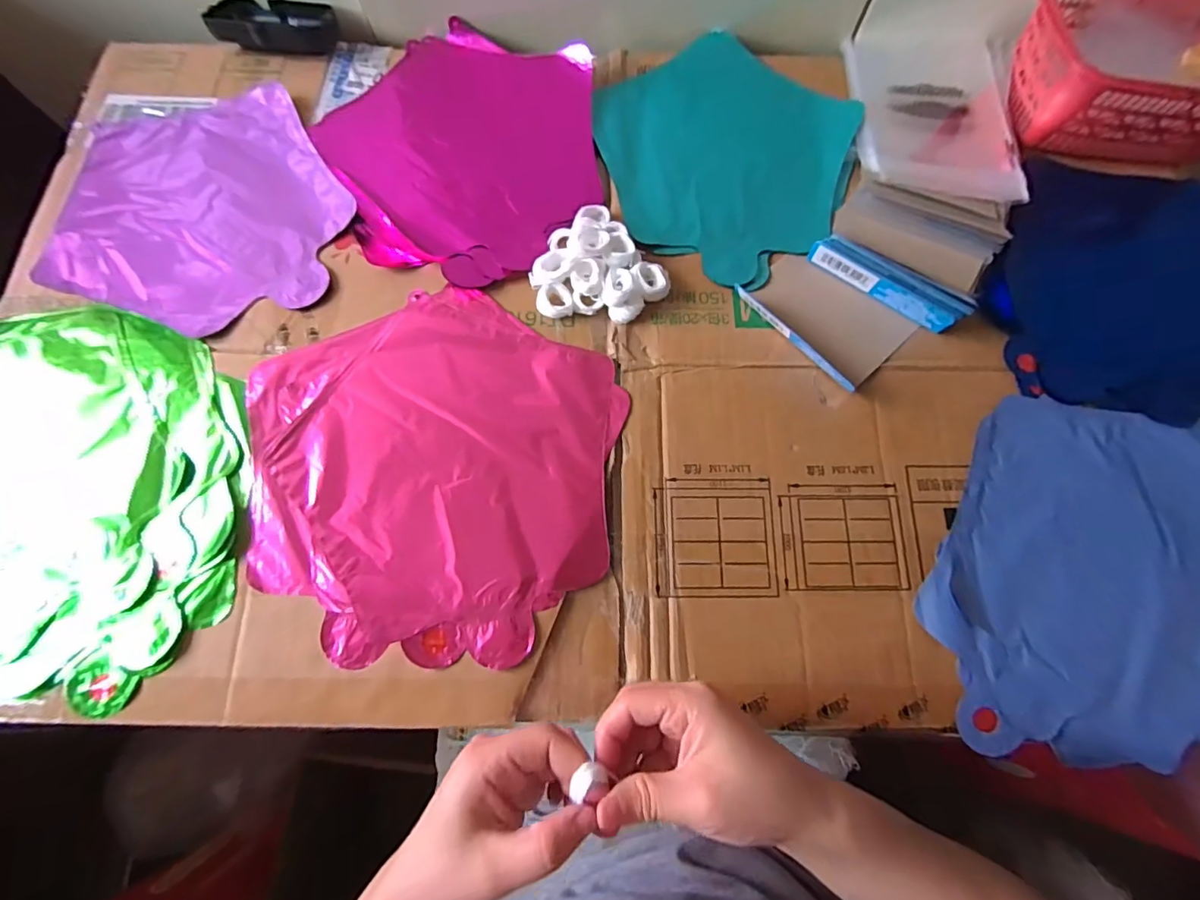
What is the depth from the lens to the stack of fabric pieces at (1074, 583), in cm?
35.3
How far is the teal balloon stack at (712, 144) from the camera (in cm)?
44.5
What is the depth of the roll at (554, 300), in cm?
39.6
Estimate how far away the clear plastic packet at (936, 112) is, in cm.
45.7
